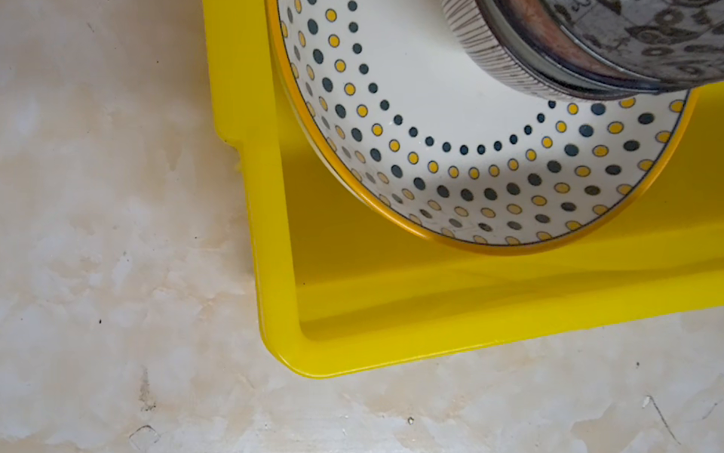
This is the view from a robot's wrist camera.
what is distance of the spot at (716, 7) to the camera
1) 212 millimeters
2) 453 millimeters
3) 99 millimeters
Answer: 1)
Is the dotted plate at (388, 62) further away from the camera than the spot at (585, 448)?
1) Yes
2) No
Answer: 2)
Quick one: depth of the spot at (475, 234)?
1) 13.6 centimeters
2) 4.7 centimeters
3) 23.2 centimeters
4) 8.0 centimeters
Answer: 3)
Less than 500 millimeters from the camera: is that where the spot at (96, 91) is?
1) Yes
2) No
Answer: 1)
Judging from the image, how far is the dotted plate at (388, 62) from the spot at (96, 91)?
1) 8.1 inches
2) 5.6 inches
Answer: 2)
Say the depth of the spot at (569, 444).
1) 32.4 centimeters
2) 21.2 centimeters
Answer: 1)
